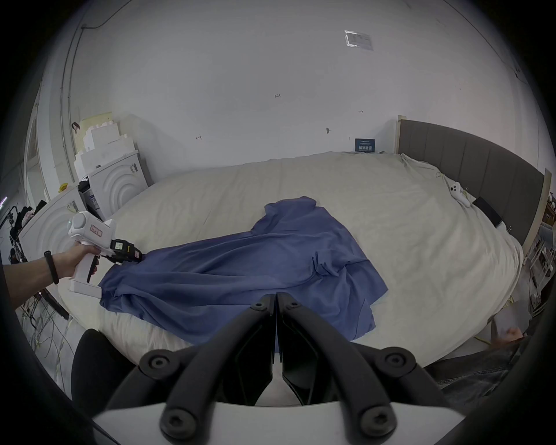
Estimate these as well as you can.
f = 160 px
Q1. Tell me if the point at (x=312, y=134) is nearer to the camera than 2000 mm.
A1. yep

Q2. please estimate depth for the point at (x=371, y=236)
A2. 353 mm

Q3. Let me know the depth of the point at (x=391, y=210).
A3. 423 mm

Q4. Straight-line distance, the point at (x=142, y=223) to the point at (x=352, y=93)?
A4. 1495 mm

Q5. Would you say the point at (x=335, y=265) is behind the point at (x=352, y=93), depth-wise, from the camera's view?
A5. nope

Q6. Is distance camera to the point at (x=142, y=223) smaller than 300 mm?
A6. nope

